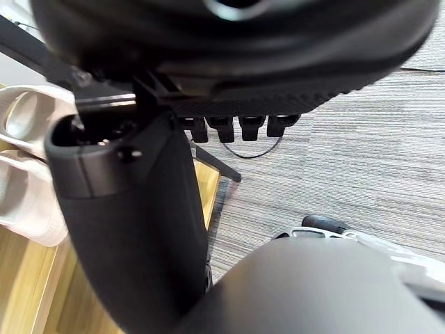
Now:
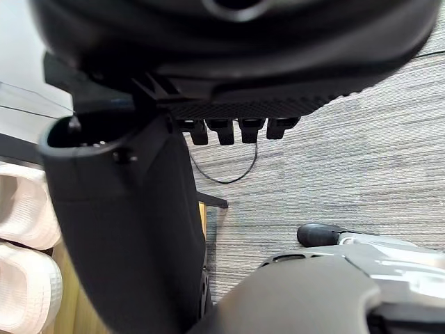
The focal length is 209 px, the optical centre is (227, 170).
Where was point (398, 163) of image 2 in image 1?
[425, 177]
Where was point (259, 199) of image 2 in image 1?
[273, 180]
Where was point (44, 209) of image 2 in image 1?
hidden
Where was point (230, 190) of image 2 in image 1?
[246, 165]
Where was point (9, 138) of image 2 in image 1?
hidden
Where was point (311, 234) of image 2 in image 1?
[316, 225]
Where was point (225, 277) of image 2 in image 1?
[223, 244]
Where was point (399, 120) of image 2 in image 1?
[439, 133]
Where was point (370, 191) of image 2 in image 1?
[387, 198]
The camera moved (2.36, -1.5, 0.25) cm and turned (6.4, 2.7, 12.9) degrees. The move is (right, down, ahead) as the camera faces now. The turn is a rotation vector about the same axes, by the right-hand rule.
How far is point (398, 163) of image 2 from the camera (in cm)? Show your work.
In image 1: (425, 177)
Lens distortion: small
Corrected for the turn = (425, 177) rotated by (-6.4, -2.7, -12.9) degrees = (406, 158)
Shift in x = 406 - 398 = 8 px, too small to triangulate
Depth by eye ≈ 50.5 cm
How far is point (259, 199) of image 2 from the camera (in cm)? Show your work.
In image 1: (273, 180)
Lens distortion: small
Corrected for the turn = (273, 180) rotated by (-6.4, -2.7, -12.9) degrees = (267, 194)
Shift in x = 267 - 259 = 8 px, too small to triangulate
Depth by eye ≈ 62.7 cm
